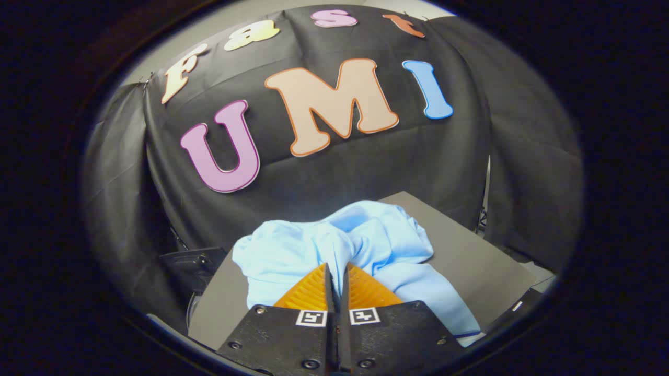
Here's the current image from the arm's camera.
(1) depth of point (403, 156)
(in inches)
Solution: 19.8 in
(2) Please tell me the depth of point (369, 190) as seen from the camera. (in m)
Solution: 0.541 m
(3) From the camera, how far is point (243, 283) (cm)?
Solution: 18.2 cm
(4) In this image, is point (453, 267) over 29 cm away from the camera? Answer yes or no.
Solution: No
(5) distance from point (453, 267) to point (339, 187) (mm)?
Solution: 425 mm
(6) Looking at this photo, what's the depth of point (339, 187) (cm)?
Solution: 52.7 cm
